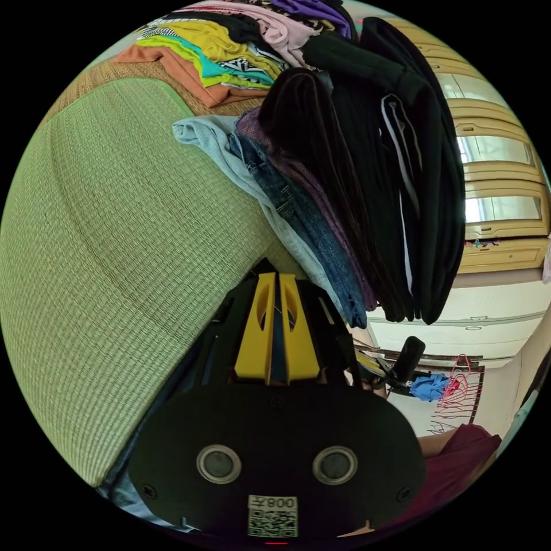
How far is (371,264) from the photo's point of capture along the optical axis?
9.93 inches

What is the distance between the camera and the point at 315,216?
8.97 inches

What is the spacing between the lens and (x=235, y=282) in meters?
0.26

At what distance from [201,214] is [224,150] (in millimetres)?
111

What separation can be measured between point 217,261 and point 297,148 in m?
0.19

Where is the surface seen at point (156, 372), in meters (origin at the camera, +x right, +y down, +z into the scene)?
(-0.173, 0.132, 0.166)

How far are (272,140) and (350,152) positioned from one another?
8.9 centimetres

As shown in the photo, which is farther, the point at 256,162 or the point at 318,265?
the point at 318,265

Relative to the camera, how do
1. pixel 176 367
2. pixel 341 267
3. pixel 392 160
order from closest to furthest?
1. pixel 392 160
2. pixel 176 367
3. pixel 341 267

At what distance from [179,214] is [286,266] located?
0.711 feet

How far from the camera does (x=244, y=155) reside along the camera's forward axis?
205mm

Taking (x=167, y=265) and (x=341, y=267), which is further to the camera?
(x=341, y=267)

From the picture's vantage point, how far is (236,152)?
8.07 inches

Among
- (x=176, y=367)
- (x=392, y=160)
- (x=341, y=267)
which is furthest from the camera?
(x=341, y=267)

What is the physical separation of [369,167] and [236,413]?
234mm

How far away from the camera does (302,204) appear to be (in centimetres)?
22.3

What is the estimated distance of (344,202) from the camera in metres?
0.18

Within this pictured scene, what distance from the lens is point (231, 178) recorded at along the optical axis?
9.11 inches

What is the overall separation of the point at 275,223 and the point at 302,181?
105 mm

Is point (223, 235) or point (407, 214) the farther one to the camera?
point (223, 235)

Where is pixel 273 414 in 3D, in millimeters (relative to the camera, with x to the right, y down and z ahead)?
(-2, 46, 44)

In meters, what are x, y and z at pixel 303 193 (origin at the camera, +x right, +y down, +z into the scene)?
(0.036, -0.125, 0.211)

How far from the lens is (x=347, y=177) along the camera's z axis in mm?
159
